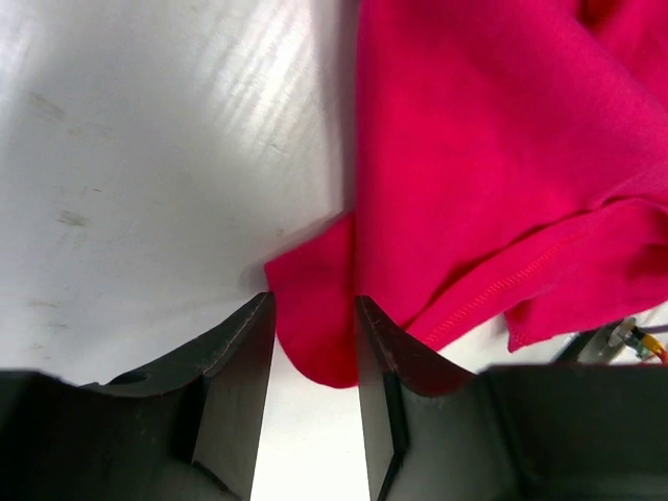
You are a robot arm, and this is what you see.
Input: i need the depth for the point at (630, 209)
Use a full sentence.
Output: Relative to the camera, the point at (630, 209) sits at a depth of 206 millimetres.
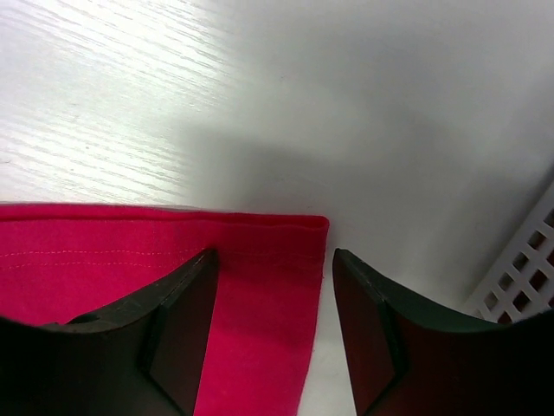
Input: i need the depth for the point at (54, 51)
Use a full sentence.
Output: Relative to the camera, the point at (54, 51) sits at a depth of 109 millimetres.
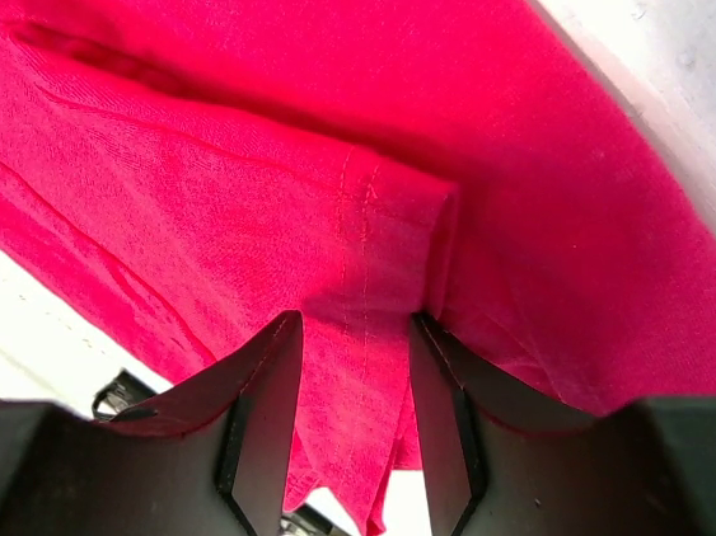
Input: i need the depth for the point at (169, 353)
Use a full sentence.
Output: Relative to the camera, the point at (169, 353) sits at a depth of 241 millimetres.
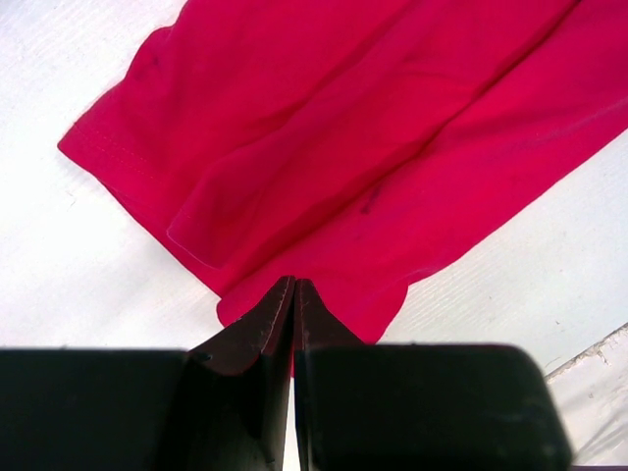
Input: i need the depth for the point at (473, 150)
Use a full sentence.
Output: Relative to the camera, the point at (473, 150) sits at a depth of 222 millimetres.
